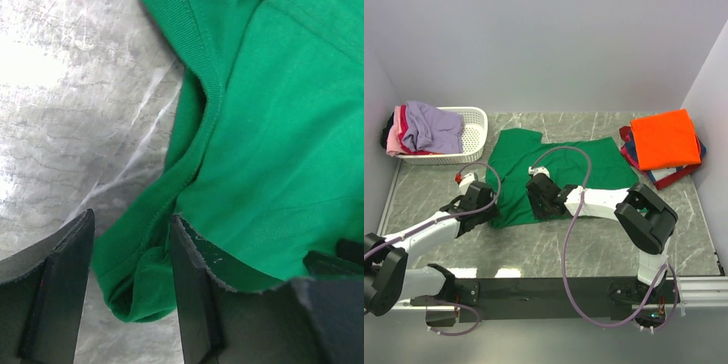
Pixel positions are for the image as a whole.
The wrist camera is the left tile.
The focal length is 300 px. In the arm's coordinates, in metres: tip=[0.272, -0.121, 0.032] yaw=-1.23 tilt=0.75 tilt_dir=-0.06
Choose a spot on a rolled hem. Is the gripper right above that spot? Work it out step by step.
Rolled hem: at (144, 265)
Spot straight below the gripper: (119, 207)
Offset right in the picture ≈ 0.012 m
Offset up in the picture ≈ -0.034 m
Picture right, in the arm's axes = (cos(yaw), sin(yaw)) = (cos(-1.23), sin(-1.23)) = (0.334, -0.942)
Picture up, in the arm's axes = (-sin(yaw), cos(yaw)) = (0.942, 0.334)
Move = offset right * picture right + offset up * picture up = 0.012 * (0.334, -0.942) + (-0.034) * (0.942, 0.334) = (-0.028, -0.023) m
Goal = tip + move = (0.272, -0.121) + (-0.028, -0.023) = (0.244, -0.144) m
Length of the move = sqrt((-0.028)^2 + (-0.023)^2) = 0.036 m
Lined up (within 0.02 m)? 0.036 >= 0.02, so no
